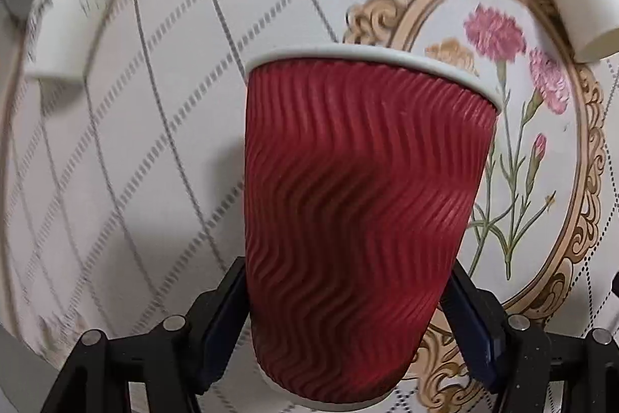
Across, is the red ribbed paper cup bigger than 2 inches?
yes
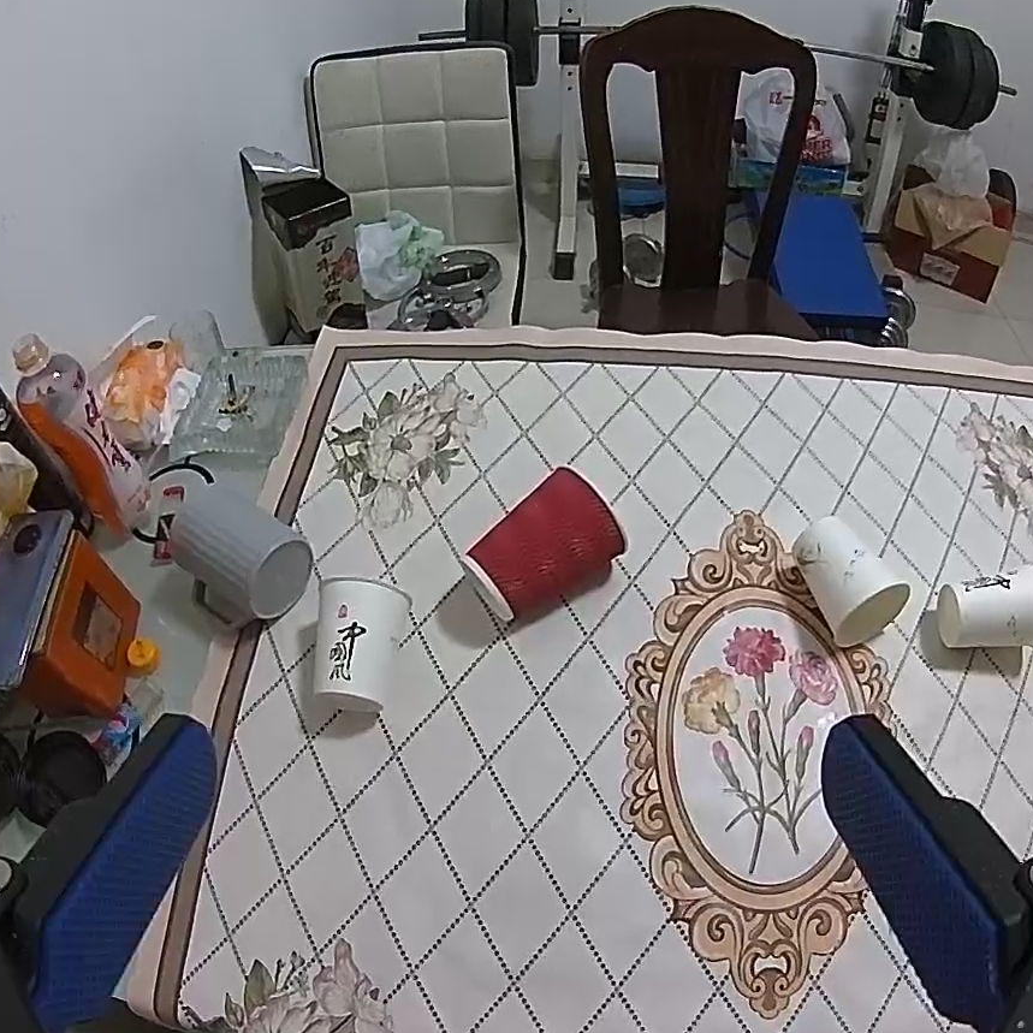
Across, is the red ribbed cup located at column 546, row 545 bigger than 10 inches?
no
